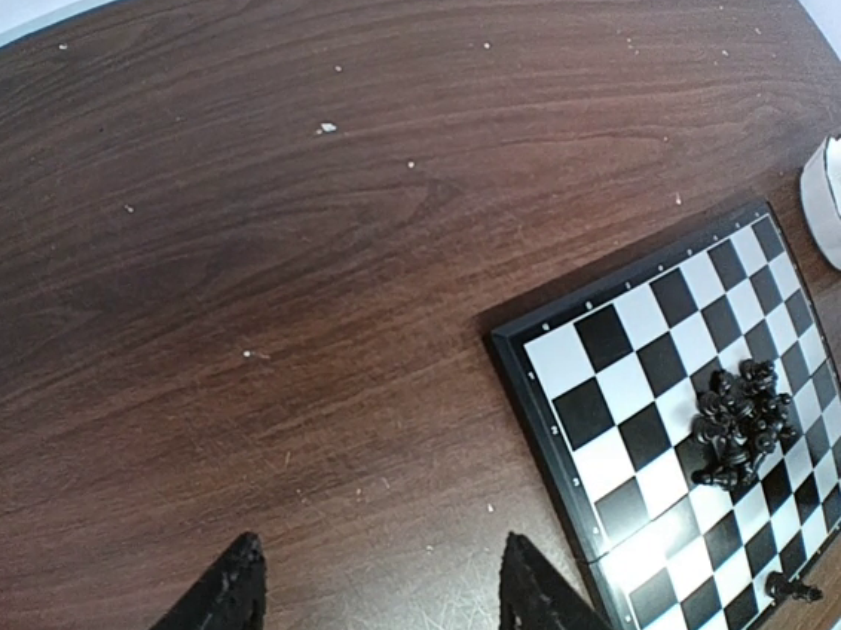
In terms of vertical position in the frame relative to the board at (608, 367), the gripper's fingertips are further down.
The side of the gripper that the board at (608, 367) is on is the right.
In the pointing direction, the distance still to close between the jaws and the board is 6 inches.
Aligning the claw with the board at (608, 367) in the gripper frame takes 5 inches to the right and 2 inches down.
